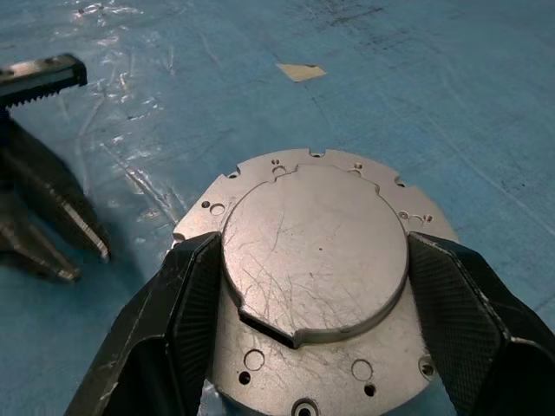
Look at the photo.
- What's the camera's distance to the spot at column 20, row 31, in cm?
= 27.9
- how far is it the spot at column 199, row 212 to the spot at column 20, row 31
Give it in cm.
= 28.8
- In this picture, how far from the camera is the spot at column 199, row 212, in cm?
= 11.2
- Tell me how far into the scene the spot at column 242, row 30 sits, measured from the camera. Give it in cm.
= 27.1
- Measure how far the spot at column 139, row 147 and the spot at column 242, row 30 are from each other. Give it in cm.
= 14.3
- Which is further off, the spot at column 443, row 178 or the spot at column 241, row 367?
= spot at column 443, row 178
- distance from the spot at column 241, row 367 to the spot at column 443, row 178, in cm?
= 14.2
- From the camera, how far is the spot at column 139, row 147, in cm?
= 19.0
